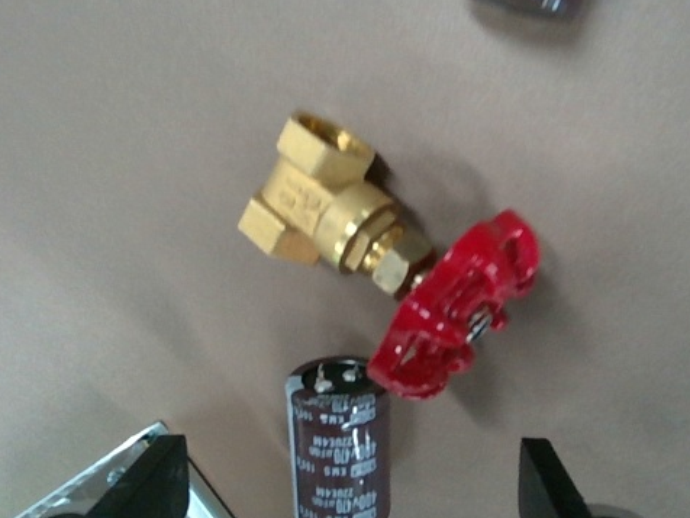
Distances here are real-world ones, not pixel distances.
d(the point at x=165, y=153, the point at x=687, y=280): 155 mm
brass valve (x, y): x=335, y=209
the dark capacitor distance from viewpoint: 155 mm
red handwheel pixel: x=457, y=303
